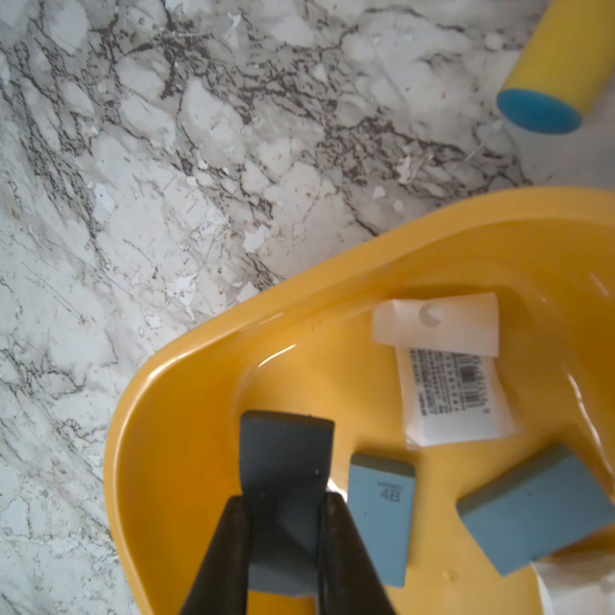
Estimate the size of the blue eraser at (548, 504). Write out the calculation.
True span ≈ 4.4 cm
Edge pixels: (479, 545), (594, 478)
Span in pixels = √((594 - 479)² + (545 - 478)²) = 133 px
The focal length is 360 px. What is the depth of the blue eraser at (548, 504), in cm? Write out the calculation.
Depth = focal length × true span / span in pixels = 360 × 4.4 / 133 = 11.9 cm
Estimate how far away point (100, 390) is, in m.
0.190
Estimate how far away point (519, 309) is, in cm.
12.6
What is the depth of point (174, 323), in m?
0.172
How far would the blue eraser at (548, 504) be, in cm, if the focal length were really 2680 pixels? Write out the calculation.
Depth = focal length × true span / span in pixels = 2680 × 4.4 / 133 = 88.7 cm
